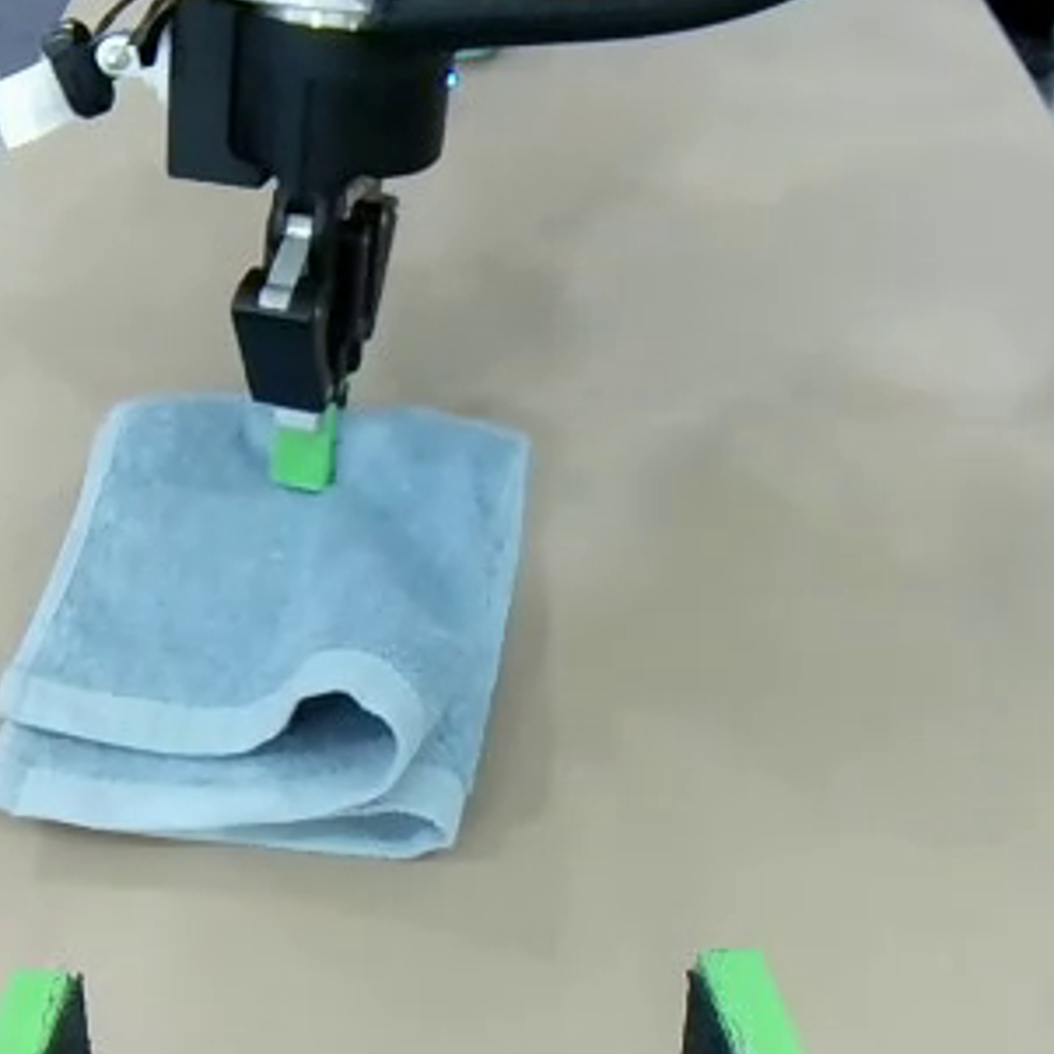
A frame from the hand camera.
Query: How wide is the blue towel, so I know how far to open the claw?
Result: Roughly 169 millimeters.
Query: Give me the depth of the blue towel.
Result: Roughly 453 millimeters.
